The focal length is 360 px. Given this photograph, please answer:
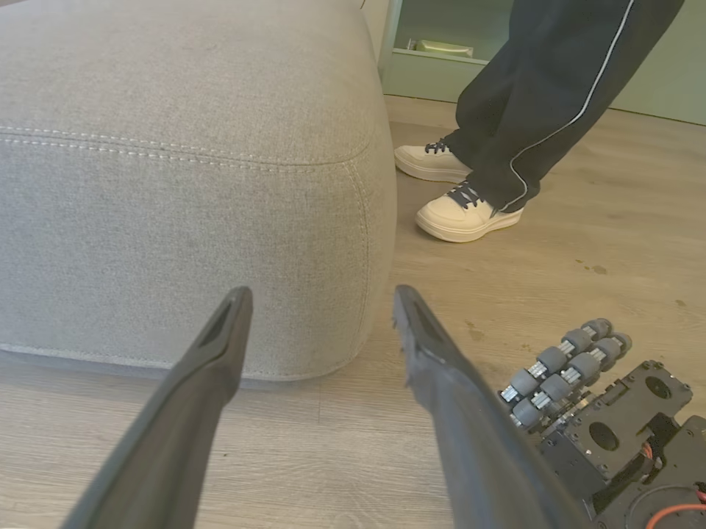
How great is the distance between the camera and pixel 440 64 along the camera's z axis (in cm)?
145.7

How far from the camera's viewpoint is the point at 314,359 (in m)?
0.357

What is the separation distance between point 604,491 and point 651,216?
1031 millimetres

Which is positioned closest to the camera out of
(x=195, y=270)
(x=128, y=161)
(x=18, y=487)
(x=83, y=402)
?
(x=128, y=161)

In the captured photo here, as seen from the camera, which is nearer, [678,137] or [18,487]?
[18,487]

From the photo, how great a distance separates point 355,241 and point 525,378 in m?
0.211

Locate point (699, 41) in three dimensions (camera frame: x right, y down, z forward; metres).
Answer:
(1.598, -1.026, 1.606)

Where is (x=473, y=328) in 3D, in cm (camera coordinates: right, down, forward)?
(20.7, 11.0, 63.7)

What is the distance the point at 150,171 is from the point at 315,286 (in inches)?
5.71

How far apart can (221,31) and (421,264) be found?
53.9 centimetres

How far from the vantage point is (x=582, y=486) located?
1.032 ft

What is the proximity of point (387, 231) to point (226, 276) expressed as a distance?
141 mm

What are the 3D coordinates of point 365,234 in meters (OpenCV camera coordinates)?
(0.010, -0.025, 0.290)

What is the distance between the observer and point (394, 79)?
58.09 inches

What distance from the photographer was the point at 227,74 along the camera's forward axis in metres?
0.285

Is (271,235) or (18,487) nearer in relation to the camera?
(271,235)

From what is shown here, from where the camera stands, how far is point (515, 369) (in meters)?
0.583

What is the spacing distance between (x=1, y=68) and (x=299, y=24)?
0.296m

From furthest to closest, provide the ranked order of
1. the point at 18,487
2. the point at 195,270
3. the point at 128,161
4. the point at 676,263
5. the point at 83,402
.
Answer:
the point at 676,263
the point at 83,402
the point at 18,487
the point at 195,270
the point at 128,161

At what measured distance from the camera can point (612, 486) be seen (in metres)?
0.327

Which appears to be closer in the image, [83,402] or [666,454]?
[666,454]

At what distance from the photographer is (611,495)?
323 mm

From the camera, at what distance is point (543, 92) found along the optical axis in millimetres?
641
